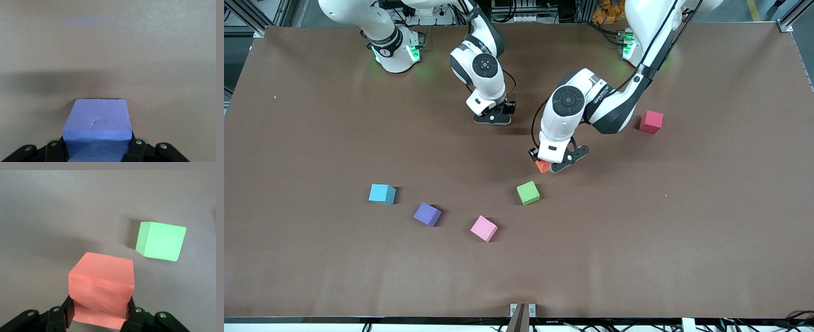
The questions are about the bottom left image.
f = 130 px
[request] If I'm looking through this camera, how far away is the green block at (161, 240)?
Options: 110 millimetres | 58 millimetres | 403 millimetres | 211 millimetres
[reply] 211 millimetres
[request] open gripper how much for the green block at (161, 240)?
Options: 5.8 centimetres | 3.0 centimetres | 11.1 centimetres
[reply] 5.8 centimetres
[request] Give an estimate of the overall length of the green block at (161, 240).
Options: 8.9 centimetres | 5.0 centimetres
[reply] 8.9 centimetres
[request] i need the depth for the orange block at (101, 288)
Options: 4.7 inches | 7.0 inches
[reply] 4.7 inches
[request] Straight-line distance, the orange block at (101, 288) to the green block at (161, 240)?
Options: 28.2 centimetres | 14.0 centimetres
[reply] 14.0 centimetres
